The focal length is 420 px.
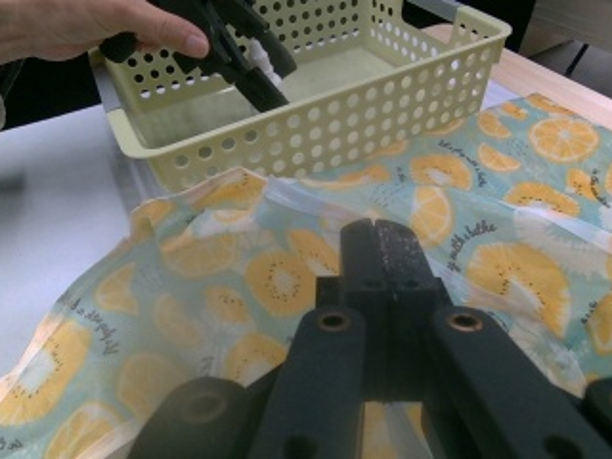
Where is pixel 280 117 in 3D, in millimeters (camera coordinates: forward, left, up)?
(261, 16, 70)

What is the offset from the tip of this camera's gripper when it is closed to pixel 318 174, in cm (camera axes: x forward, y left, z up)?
(19.7, 0.7, 4.7)

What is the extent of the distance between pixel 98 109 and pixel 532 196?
420 millimetres

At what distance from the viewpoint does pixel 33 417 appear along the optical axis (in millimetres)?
189

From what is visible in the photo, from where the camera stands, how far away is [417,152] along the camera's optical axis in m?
0.32

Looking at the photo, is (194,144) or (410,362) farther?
(194,144)

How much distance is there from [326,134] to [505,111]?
0.16 metres

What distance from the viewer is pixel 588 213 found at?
26.4 centimetres

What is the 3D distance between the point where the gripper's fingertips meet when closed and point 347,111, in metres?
0.19

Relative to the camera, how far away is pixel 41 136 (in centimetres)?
41.9

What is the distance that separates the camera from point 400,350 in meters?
0.08

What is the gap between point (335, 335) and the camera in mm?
67

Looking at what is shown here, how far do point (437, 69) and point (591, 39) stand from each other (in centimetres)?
139.4

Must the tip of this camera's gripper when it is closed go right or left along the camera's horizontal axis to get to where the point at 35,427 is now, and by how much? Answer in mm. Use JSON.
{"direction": "left", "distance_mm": 134}

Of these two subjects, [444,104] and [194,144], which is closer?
[194,144]

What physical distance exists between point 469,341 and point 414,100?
271mm

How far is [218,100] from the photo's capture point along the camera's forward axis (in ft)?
1.42

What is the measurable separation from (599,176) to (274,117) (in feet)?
0.76

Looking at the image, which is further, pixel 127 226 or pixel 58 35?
pixel 127 226

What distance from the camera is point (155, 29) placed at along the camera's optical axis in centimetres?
26.9

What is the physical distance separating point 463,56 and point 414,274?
273mm

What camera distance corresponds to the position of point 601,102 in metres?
0.39

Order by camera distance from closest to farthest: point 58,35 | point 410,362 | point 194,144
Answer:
point 410,362
point 194,144
point 58,35

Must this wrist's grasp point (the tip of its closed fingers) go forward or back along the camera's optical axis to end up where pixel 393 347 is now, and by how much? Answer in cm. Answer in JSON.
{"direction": "back", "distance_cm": 3.2}

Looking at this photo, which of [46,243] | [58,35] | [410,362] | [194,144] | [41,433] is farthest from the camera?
[46,243]

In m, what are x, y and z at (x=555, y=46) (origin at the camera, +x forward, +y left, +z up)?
(1.803, -1.138, 0.834)

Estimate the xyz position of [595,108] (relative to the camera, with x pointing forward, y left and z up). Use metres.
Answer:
(0.379, -0.280, 0.118)
